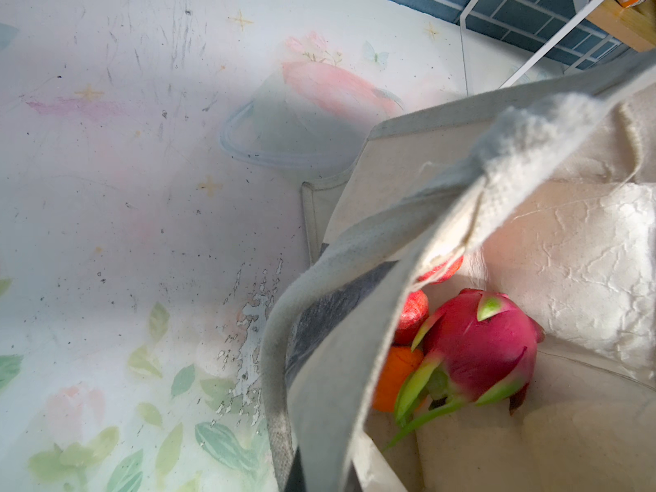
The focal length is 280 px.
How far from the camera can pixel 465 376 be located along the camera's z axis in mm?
206

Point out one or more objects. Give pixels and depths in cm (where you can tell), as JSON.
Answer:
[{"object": "pink dragon fruit", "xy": [477, 345], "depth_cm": 20.9}, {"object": "red apple", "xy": [414, 315]}, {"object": "grocery bag", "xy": [575, 264], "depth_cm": 23.6}]

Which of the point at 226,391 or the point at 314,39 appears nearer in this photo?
the point at 226,391

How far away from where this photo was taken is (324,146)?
36.2 cm

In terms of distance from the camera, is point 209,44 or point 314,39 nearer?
point 209,44

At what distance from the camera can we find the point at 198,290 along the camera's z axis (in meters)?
0.26

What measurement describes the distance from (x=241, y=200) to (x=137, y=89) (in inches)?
5.89

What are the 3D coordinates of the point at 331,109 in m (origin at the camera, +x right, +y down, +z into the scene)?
(0.004, -0.169, 0.384)

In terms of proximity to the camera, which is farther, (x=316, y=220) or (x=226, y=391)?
(x=316, y=220)

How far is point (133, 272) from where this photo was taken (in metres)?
0.24

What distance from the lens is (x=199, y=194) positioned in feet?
0.94

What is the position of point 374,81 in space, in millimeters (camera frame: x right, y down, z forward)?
(67, -226, 431)

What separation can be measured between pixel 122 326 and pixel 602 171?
371 mm

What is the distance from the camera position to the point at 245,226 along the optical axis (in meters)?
0.29

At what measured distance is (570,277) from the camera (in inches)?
9.42

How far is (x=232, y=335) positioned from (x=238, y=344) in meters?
0.01

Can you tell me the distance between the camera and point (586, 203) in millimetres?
219

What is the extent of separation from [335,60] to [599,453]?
1.564 feet
